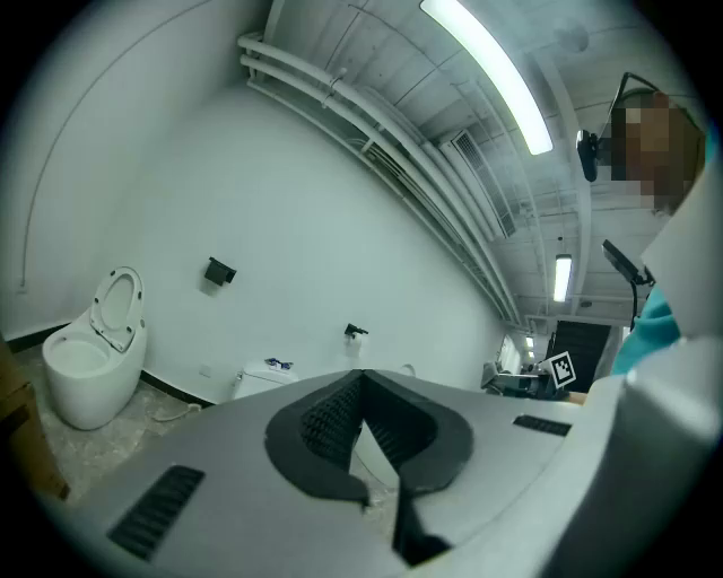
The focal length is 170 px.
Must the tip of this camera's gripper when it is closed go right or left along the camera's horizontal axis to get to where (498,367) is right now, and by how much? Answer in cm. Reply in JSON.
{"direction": "right", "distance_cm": 28.1}

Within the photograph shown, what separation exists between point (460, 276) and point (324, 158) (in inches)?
93.67

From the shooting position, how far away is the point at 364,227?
4.958 feet

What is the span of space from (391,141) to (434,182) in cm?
55.7

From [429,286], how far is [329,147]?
1.852m

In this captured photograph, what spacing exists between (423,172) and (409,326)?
5.233 feet

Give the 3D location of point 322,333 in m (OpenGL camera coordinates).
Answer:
(-0.310, -0.372, -1.333)

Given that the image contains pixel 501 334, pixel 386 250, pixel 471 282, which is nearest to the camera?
pixel 386 250

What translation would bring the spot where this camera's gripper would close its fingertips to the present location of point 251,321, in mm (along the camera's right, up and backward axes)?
(-771, -181, -949)

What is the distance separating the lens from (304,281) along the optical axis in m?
1.252

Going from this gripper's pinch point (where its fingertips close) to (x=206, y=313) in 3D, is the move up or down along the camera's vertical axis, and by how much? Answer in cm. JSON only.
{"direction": "down", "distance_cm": 11.8}

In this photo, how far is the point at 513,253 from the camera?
2010mm

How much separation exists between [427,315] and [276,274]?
67.75 inches

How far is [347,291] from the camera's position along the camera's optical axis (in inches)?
56.76

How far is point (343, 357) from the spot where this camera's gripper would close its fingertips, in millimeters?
1448

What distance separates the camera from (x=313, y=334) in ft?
4.252

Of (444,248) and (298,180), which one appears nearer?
(298,180)

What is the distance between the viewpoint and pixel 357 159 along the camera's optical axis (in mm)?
1452

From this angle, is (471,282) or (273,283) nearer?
(273,283)

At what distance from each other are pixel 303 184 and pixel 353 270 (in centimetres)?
82.6

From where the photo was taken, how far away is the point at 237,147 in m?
0.912

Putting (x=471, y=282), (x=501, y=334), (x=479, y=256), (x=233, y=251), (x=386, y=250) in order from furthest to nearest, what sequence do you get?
(x=501, y=334)
(x=471, y=282)
(x=479, y=256)
(x=386, y=250)
(x=233, y=251)

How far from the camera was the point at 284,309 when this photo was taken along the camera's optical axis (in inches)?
46.42

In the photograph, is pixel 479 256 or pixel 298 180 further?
pixel 479 256

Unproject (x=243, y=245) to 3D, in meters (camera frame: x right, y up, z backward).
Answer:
(-0.806, 0.290, -1.020)

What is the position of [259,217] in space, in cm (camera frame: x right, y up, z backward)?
(-72.5, 50.3, -106.2)

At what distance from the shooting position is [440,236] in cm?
196.1
